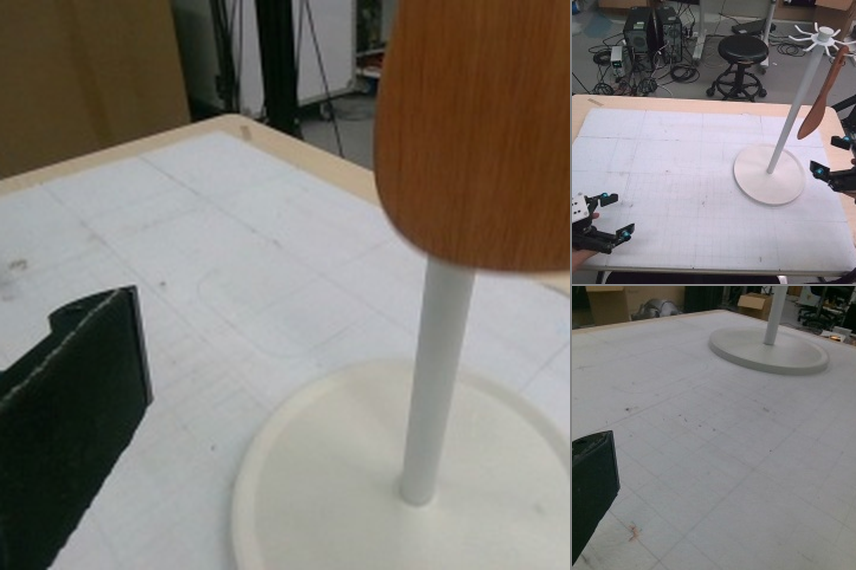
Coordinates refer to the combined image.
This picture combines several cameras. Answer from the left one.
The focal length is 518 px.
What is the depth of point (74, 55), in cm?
177.0
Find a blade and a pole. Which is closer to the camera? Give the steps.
Blade: pixel (547, 131), depth ≈ 14.0 cm
Pole: pixel (433, 381), depth ≈ 22.5 cm
Depths: 14.0 < 22.5
Answer: blade
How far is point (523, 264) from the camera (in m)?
0.161
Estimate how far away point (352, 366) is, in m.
0.366
